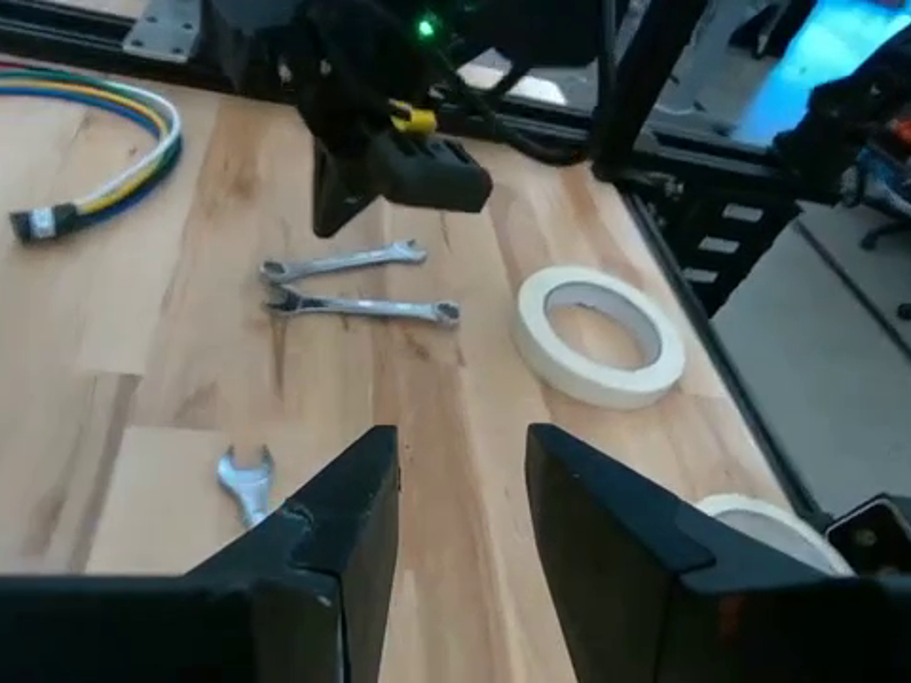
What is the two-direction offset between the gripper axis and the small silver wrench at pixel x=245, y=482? Translate 85 mm to the left and 97 mm down.
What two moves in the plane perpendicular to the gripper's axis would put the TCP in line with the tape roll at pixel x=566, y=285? To center the tape roll at pixel x=566, y=285 on the tool axis, the gripper moves 95 mm to the right and 48 mm down.
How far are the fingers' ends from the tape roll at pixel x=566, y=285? roughly 329 mm
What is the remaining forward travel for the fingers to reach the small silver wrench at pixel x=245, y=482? 143 mm from the fingertips.
